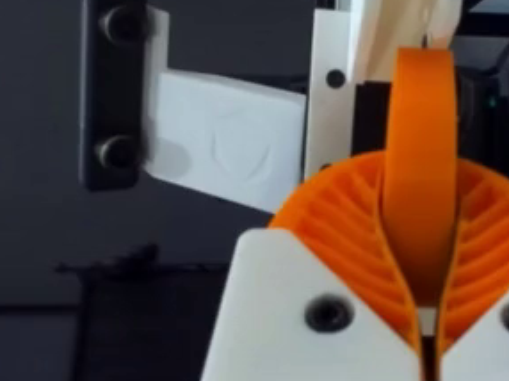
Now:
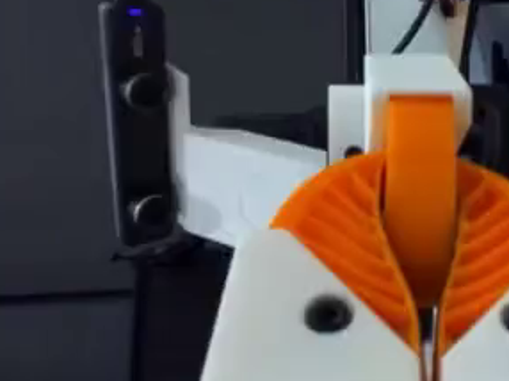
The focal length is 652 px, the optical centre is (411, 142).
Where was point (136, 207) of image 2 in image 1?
[102, 147]
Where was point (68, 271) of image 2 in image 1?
[8, 281]
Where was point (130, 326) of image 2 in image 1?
[70, 341]
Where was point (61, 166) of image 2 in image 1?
[9, 171]
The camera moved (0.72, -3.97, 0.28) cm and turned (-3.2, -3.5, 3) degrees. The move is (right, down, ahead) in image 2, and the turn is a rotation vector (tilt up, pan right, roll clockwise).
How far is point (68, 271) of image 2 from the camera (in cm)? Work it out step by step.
Same point in image 1: (8, 281)
Lens distortion: small
Corrected for the turn = (8, 281) rotated by (3.2, 3.5, -3) degrees = (71, 258)
Parallax in y = 258 - 271 = -13 px
Pixels from centre = 258 - 142 = 116 px
Depth = (focal length * move down - pixels from centre * move ahead) / parallax = (652 * (-3.97) - 116 * 0.28) / (-13) = (-2588.44 - 32.48) / (-13) = -2620.92 / (-13) = 201.6 cm
